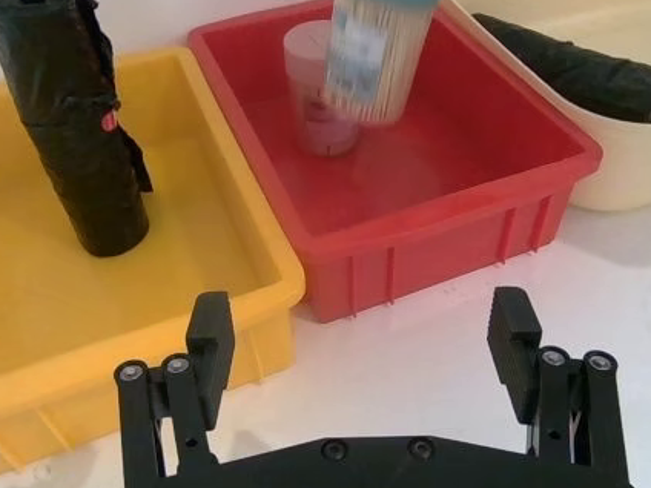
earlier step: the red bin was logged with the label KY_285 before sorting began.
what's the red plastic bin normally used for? it's normally used for holding or sorting small items.
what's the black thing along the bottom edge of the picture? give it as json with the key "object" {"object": "gripper"}
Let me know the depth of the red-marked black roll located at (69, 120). 31.4 cm.
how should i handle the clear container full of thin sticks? grip gently, keep it upright
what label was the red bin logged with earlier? the red bin was logged with the label KY_285.
